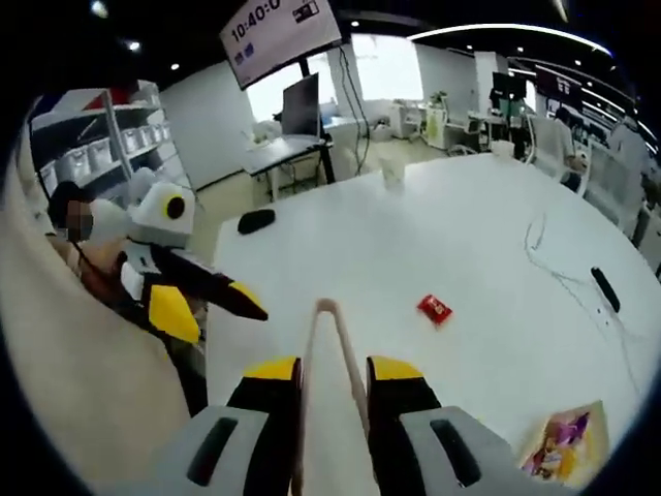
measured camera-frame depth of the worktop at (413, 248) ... 0.36 meters
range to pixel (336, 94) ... 3.71 meters
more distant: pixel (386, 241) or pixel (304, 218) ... Pixel (304, 218)
